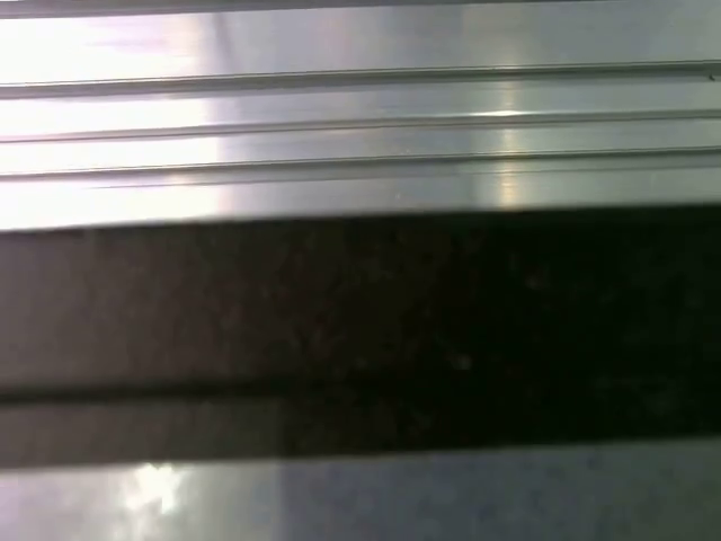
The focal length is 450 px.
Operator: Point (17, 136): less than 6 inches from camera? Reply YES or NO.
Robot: NO
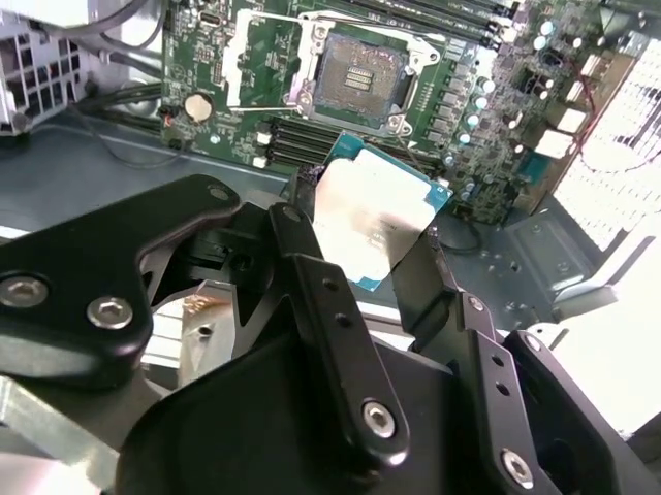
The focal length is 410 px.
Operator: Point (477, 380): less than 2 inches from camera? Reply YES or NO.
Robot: NO
